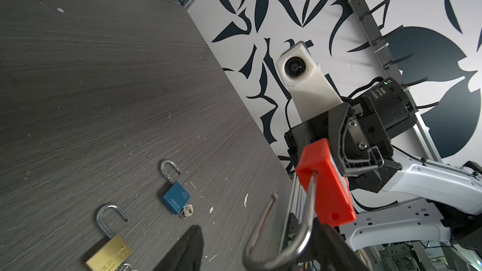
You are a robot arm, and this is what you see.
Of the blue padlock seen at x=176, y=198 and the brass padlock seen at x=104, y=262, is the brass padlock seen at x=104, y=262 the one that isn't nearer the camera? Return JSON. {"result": "no"}
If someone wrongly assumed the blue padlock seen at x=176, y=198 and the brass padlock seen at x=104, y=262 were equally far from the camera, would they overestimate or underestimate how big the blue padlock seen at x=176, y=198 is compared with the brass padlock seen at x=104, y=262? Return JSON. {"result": "underestimate"}
